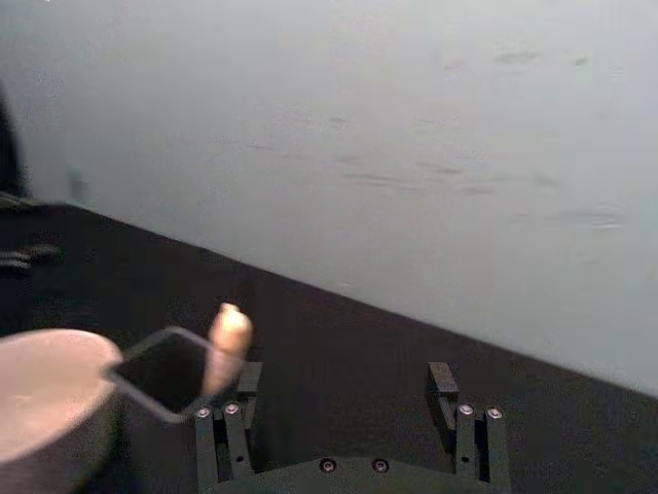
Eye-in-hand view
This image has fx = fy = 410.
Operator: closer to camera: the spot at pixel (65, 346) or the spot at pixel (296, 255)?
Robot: the spot at pixel (65, 346)
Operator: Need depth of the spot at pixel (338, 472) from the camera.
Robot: 9.8 cm
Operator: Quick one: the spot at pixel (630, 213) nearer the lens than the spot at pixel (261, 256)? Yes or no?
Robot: yes
